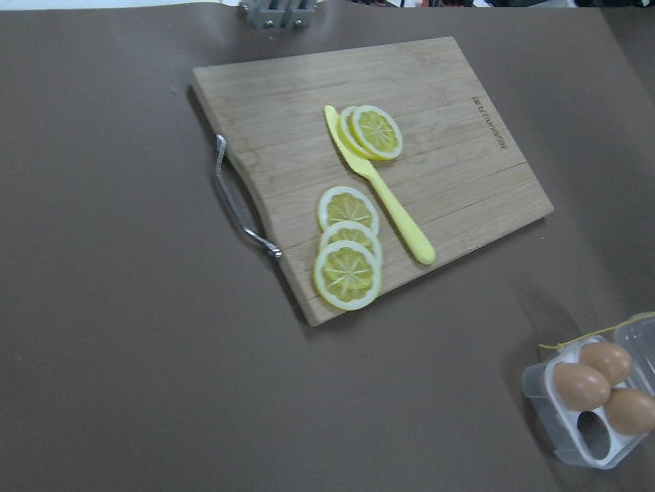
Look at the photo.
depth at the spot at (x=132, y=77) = 396 mm
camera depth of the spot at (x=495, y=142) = 532 mm
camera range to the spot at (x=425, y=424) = 394 mm
